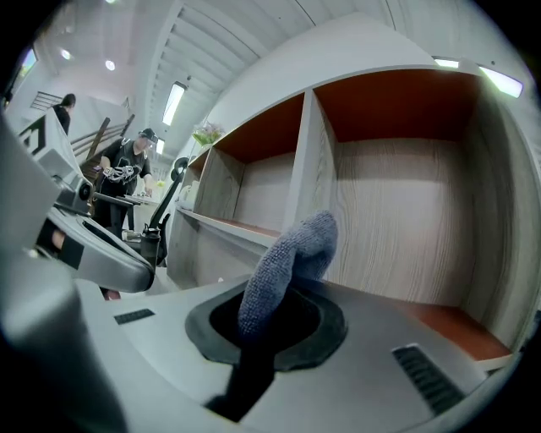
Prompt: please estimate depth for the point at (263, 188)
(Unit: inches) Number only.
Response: 13.5

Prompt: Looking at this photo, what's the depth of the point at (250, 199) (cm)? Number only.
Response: 37.1

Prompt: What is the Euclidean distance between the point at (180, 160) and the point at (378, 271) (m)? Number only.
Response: 1.175

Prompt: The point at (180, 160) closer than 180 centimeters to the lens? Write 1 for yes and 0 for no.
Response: 1

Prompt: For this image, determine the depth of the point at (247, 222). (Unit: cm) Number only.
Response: 35.8

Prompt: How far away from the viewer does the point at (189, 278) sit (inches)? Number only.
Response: 20.8

